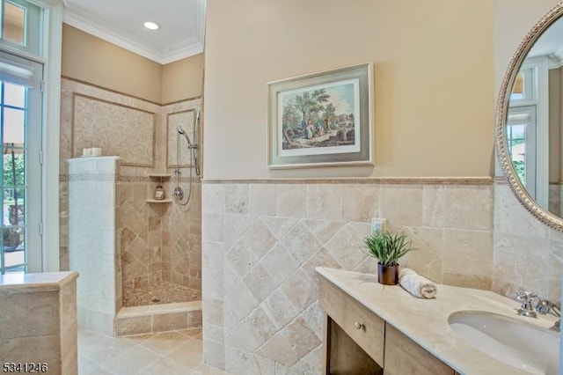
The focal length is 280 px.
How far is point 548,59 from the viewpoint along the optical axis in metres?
1.03

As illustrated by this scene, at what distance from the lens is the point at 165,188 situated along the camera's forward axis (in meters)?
3.44

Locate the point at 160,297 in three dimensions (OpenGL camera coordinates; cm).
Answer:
(-132, -119, -300)

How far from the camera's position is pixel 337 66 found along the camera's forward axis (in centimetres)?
164

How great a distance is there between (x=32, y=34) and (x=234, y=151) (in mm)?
2273

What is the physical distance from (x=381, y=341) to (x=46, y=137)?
10.2 feet

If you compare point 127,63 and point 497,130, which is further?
point 127,63

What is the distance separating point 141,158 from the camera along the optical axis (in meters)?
3.26

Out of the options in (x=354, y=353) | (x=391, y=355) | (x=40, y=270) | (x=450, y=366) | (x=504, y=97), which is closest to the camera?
(x=450, y=366)

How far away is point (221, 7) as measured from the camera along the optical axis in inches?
81.0

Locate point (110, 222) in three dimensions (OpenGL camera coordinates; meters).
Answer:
(-1.60, -0.33, -2.59)

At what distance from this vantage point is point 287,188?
178cm

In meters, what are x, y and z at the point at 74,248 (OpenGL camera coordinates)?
(-2.02, -0.60, -2.69)

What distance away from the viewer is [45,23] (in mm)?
2539

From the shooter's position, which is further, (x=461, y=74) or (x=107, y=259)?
(x=107, y=259)

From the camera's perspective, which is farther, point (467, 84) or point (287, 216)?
point (287, 216)

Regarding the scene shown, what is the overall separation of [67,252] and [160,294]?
3.30 ft

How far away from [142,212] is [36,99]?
144cm

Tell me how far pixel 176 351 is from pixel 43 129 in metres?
2.31

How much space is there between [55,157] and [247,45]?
2111 millimetres

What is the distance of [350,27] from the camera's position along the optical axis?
1.60 meters

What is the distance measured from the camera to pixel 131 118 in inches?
126

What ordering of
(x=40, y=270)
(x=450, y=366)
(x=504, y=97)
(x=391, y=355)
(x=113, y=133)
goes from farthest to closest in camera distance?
(x=113, y=133) > (x=40, y=270) > (x=504, y=97) > (x=391, y=355) > (x=450, y=366)
